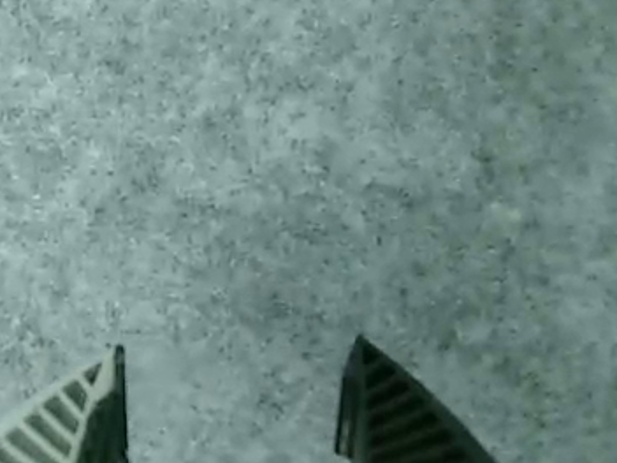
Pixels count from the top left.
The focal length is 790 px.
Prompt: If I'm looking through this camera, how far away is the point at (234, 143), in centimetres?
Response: approximately 18 centimetres

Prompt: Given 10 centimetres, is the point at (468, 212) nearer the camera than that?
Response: no

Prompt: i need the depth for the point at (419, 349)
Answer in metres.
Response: approximately 0.19 metres

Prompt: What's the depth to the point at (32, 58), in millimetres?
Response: approximately 168 millimetres

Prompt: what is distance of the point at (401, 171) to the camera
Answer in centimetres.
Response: approximately 19 centimetres

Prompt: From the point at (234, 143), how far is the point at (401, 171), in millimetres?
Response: approximately 39 millimetres

